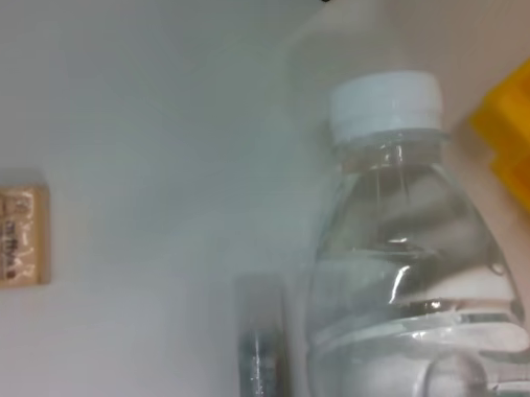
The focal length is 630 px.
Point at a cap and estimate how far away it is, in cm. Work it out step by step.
Position in the image: (392, 99)
Endpoints: (331, 112), (441, 96)
Size in the image = sqrt((441 - 331)^2 + (112 - 96)^2) = 111 px
Real size: about 3.3 cm
Depth = focal length * real size / size in the image = 630 * 3.3 / 111 = 18.7 cm
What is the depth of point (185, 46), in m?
0.219
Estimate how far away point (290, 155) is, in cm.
21.2
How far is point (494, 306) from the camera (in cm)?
16.4
